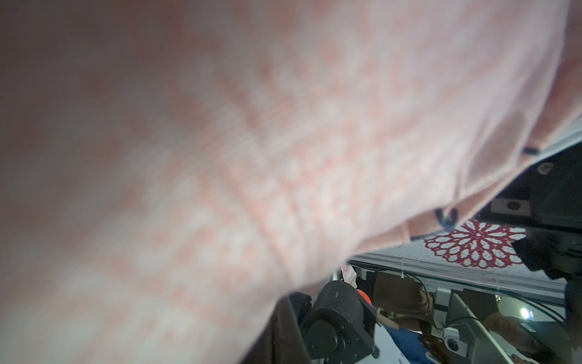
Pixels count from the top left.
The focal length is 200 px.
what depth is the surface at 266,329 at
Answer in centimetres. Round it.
7 cm
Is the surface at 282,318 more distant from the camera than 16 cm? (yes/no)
No
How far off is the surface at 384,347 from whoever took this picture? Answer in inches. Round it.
9 in
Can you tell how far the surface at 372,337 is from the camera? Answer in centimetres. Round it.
24 cm
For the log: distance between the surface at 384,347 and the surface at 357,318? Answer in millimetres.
37 mm
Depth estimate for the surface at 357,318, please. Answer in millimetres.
246 mm
